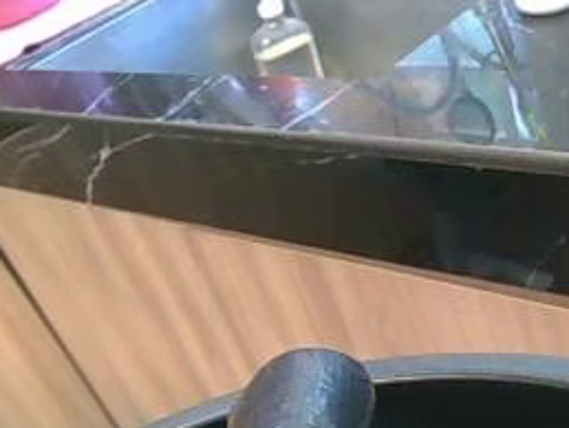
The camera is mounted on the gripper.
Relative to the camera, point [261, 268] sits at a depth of 77.7 centimeters.
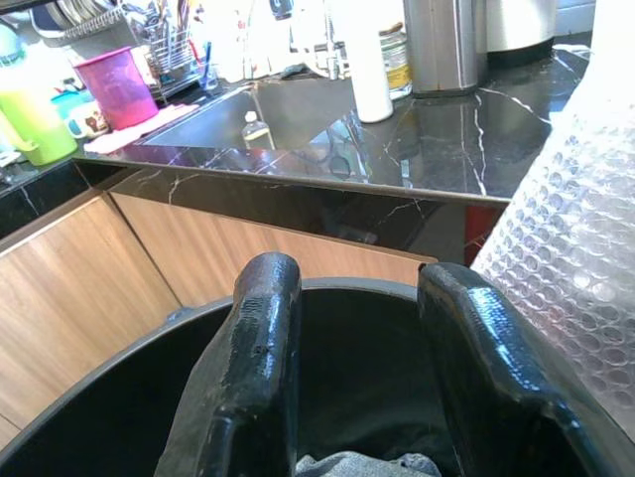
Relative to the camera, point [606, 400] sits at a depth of 17.1 centimeters.
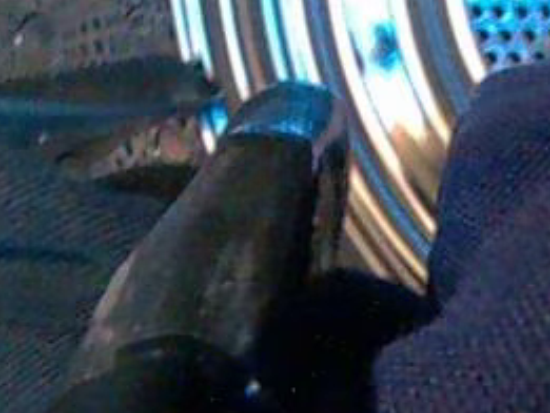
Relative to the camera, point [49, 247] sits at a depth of 10.4 centimeters.
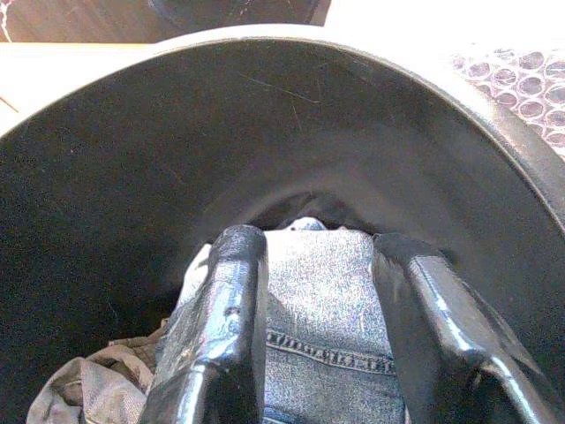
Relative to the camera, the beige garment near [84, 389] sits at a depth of 21.1 centimeters.
